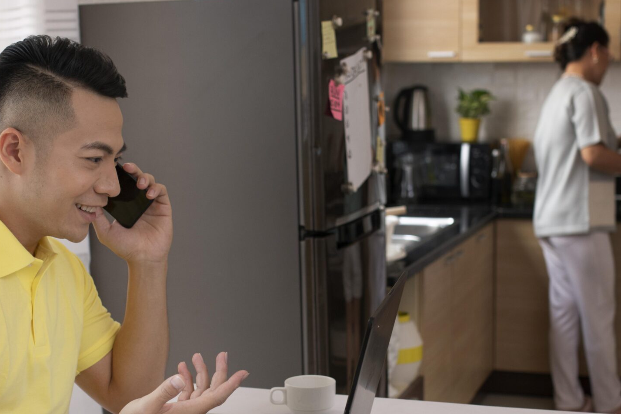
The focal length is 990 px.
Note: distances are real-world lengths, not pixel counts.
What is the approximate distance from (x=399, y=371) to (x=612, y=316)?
136 cm

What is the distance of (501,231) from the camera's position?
14.0ft

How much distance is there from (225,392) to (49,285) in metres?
0.41

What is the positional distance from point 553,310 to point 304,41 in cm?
213

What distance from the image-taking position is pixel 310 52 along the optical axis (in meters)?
2.34

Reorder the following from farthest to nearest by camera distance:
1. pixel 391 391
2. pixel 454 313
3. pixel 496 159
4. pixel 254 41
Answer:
pixel 496 159 → pixel 454 313 → pixel 391 391 → pixel 254 41

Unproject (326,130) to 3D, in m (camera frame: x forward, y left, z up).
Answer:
(2.40, -0.04, 0.19)

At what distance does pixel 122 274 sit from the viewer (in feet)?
8.25

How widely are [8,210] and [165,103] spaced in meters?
1.03

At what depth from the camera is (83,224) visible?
1.43m

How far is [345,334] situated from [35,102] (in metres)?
1.38

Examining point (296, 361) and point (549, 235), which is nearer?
point (296, 361)

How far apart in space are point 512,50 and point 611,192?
0.89m

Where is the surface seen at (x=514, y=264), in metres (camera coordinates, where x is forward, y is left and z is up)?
(4.26, -0.88, -0.25)

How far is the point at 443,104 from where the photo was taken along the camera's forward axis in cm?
487

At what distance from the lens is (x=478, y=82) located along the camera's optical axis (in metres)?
4.81

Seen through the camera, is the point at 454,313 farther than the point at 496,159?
No

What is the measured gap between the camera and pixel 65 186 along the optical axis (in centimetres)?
139

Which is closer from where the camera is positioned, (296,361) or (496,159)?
(296,361)

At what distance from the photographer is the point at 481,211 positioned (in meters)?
4.20

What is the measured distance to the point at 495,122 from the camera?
481 cm

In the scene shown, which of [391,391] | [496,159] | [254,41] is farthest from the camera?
[496,159]

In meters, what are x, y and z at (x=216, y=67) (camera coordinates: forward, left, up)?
(2.37, 0.22, 0.33)
